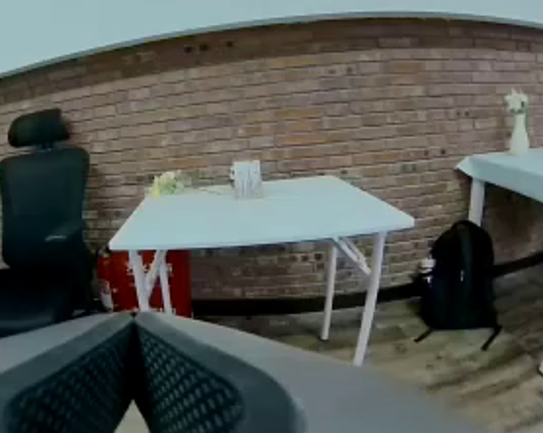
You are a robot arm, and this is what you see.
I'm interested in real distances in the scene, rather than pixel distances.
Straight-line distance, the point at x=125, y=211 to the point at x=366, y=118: 124.7 cm.
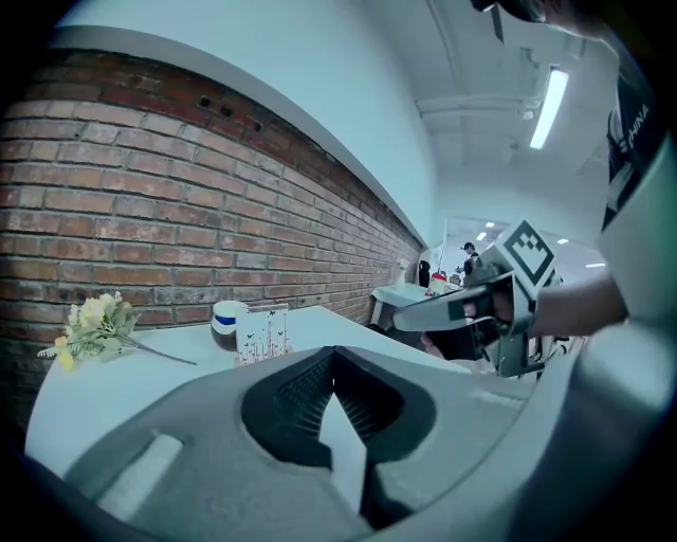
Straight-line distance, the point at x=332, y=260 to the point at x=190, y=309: 66.4 cm.
